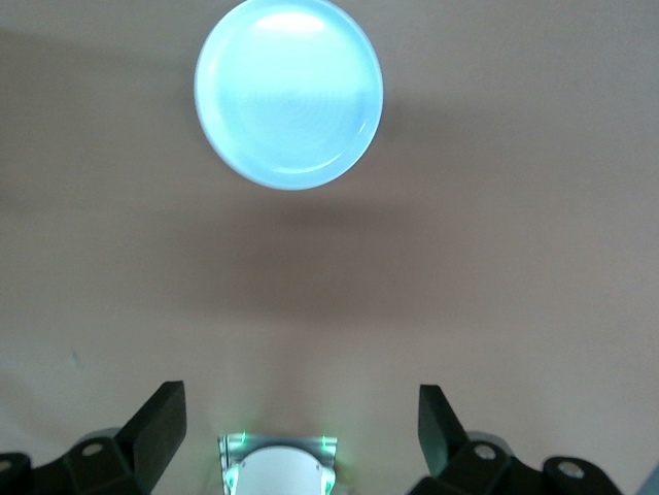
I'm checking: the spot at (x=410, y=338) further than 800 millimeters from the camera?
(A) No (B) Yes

(A)

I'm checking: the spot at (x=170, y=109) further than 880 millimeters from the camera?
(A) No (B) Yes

(A)

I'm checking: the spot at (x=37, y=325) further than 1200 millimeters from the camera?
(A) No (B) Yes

(A)

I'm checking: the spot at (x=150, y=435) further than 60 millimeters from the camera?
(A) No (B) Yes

(B)

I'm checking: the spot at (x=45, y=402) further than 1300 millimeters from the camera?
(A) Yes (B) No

(B)

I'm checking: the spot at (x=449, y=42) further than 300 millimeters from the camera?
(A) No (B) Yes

(B)

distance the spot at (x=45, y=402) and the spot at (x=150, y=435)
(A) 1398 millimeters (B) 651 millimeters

(B)

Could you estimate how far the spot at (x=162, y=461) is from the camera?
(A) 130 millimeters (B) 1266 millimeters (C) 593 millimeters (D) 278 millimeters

(A)

